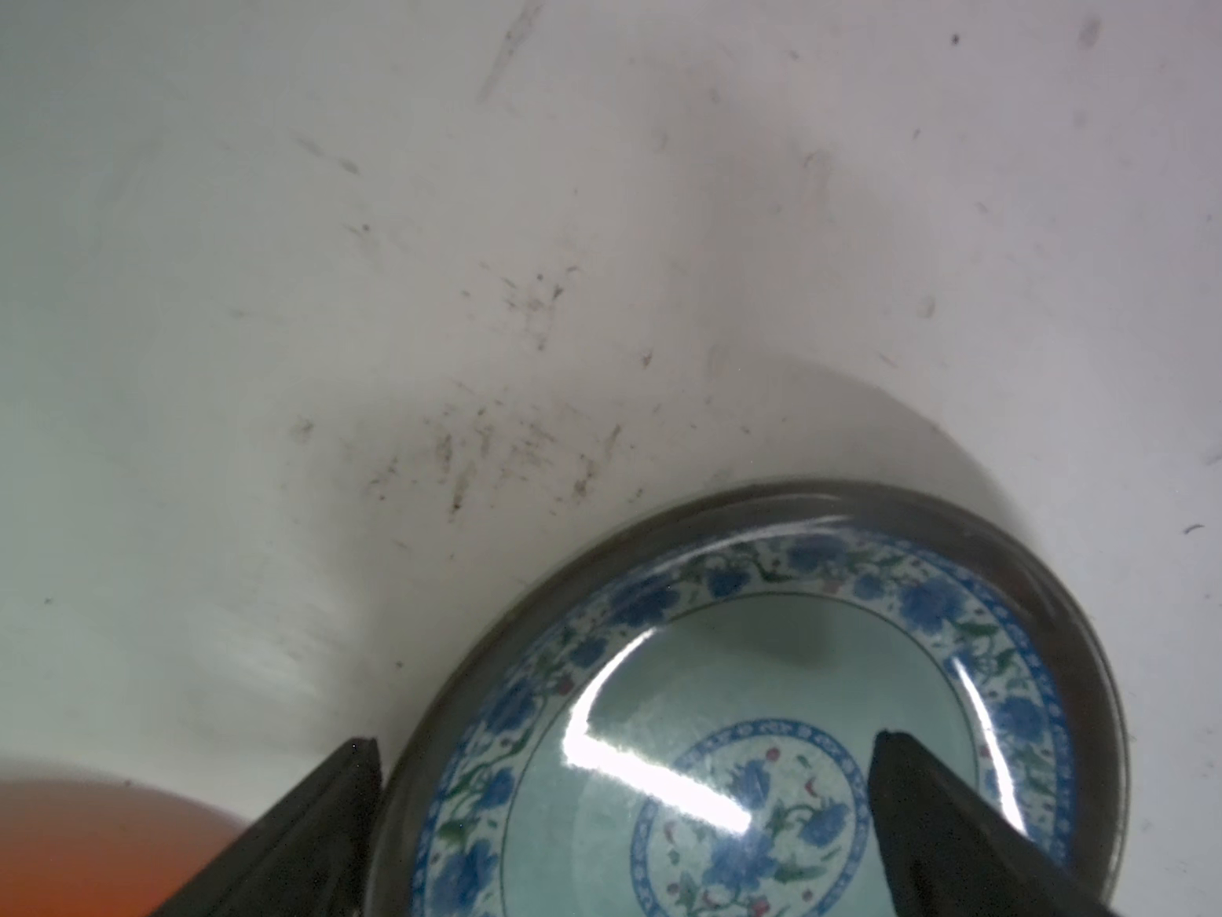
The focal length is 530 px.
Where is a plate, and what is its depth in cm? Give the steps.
Position in the image: (627, 783)
Edges: (431, 712), (1118, 712)
Span in pixels = 1118 − 431 = 687 px
True span ≈ 13.4 cm
Depth = focal length × true span / span in pixels = 530 × 13.4 / 687 = 10.3 cm
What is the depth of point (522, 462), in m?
0.10
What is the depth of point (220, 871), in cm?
6.4
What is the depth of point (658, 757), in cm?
10.7
